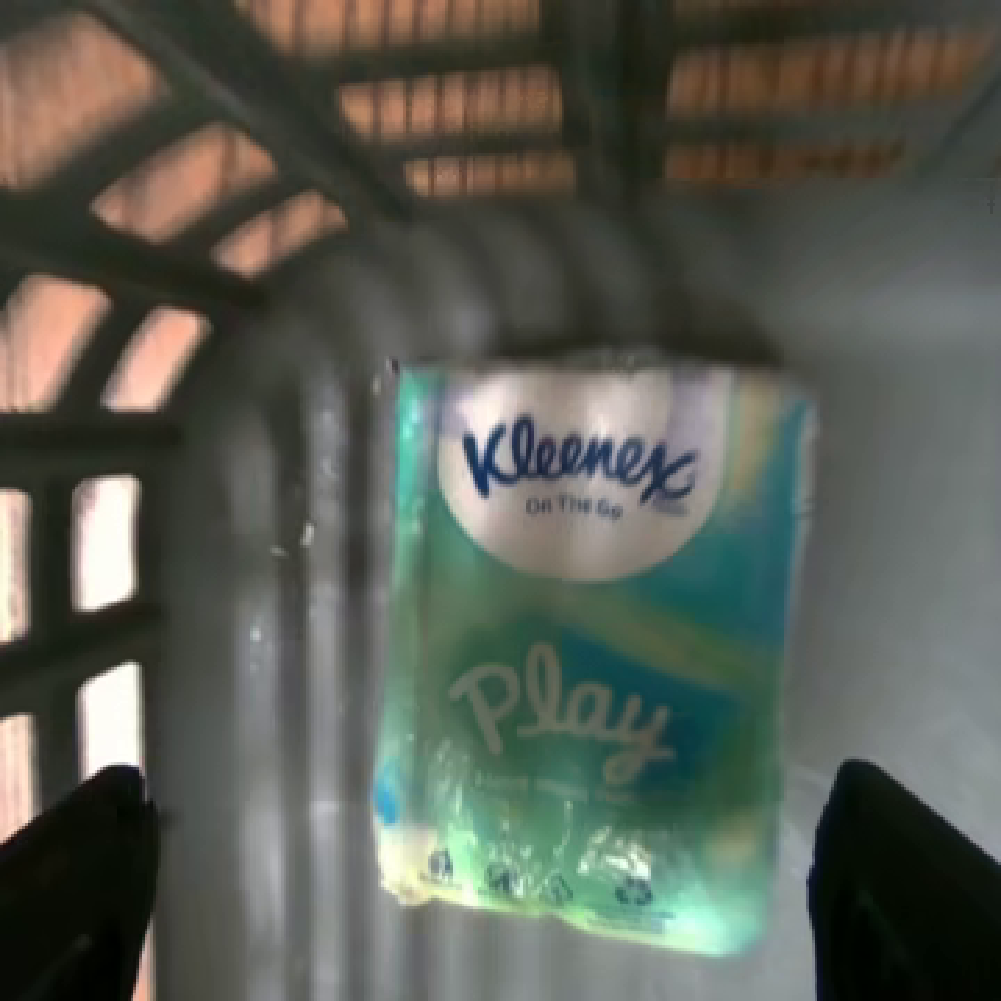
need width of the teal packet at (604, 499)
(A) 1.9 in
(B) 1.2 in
A

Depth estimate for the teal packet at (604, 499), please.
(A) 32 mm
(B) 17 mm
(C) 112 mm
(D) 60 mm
C

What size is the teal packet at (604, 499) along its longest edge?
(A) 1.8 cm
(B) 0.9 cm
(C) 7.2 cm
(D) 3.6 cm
C

